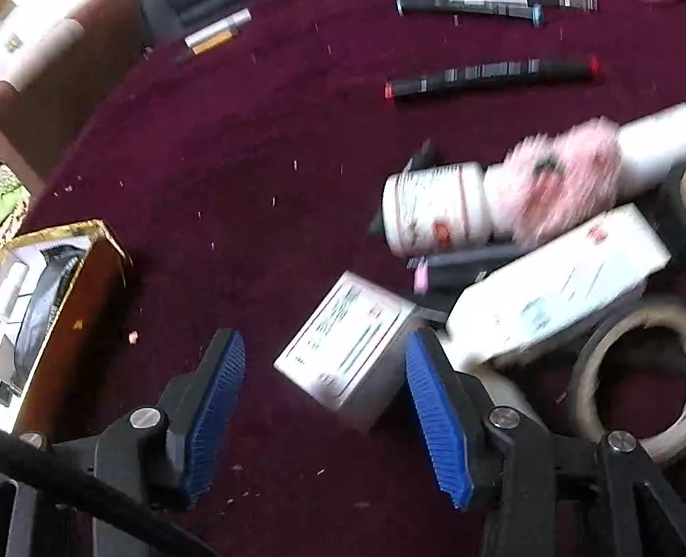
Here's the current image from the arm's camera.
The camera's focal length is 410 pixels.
### Which sits closer to the camera, the spot at [365, 14] or the spot at [0, 215], in this frame?
[A] the spot at [365, 14]
[B] the spot at [0, 215]
A

### Q: distance between the spot at [365, 14] and the spot at [264, 61]?
[A] 0.117 m
[B] 0.226 m
[C] 0.439 m
A

### Estimate the depth separation of the spot at [264, 61] relative to the spot at [180, 473].
[A] 0.818 m
[B] 1.319 m
[C] 0.315 m
[D] 0.508 m
C

